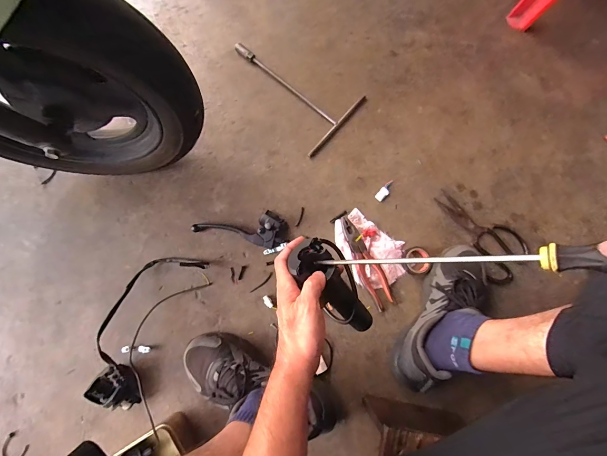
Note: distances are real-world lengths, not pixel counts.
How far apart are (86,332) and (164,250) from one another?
21.2 cm

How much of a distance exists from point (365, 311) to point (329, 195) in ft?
0.916

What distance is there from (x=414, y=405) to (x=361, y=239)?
0.315 meters

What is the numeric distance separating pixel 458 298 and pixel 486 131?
41.9cm

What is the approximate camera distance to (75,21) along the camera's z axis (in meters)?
0.333

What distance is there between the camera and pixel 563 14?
2.373 ft

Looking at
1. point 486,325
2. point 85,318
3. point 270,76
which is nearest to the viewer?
point 486,325

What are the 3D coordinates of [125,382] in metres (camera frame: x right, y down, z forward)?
(-0.315, 0.272, 0.525)

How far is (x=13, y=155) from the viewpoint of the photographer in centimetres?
50.4

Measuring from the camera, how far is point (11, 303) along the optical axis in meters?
0.580

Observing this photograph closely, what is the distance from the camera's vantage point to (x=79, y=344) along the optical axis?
1.891 feet

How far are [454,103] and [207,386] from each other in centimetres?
78.4

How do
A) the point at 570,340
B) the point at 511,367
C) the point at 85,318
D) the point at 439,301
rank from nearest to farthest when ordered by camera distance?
the point at 570,340 → the point at 511,367 → the point at 439,301 → the point at 85,318

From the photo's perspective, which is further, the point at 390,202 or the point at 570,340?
the point at 390,202

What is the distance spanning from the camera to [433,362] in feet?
1.592

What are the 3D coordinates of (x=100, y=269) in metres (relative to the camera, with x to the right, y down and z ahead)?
(-0.402, 0.083, 0.589)

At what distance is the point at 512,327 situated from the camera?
39.7 cm

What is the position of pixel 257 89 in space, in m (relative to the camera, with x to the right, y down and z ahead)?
(-0.106, -0.318, 0.686)

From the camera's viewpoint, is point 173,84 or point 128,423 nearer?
point 173,84

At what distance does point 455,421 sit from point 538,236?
42.1 centimetres

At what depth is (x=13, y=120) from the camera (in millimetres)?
390

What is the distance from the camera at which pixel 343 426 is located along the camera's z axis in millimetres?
543
